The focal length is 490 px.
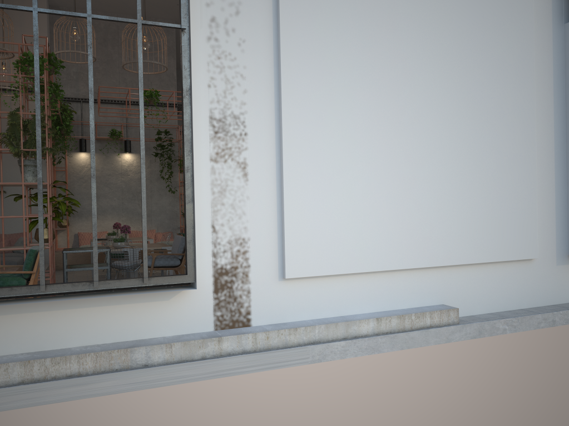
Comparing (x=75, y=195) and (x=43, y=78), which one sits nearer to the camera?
(x=43, y=78)

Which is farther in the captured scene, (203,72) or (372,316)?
(372,316)

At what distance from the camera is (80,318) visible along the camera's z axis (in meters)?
4.86

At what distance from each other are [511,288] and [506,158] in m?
1.84

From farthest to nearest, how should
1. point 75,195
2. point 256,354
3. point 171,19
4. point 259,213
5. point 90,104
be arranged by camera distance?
point 171,19 > point 75,195 > point 259,213 > point 256,354 > point 90,104

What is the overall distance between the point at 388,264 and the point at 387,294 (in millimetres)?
396

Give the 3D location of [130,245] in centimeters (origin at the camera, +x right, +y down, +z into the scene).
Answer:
(-307, 64, 985)

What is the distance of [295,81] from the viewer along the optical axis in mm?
5641

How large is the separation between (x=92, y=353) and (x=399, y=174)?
4009 millimetres

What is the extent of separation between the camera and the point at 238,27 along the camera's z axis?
5462 mm

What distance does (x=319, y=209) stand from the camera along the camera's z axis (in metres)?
5.76

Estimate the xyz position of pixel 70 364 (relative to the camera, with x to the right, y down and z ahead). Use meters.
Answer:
(-1.98, 1.40, 4.56)

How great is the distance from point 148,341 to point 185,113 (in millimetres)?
2343

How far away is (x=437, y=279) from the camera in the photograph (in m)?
6.48

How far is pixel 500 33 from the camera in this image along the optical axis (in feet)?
22.3

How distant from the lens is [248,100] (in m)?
5.51

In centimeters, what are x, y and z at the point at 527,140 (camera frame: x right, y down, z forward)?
(343, -103, 698)

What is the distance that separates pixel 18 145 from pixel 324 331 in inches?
184

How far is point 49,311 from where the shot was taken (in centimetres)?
476

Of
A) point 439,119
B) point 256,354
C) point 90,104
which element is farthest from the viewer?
point 439,119

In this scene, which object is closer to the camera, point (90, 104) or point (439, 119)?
point (90, 104)

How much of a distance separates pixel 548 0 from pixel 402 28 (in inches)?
107

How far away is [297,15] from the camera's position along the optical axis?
5.65m
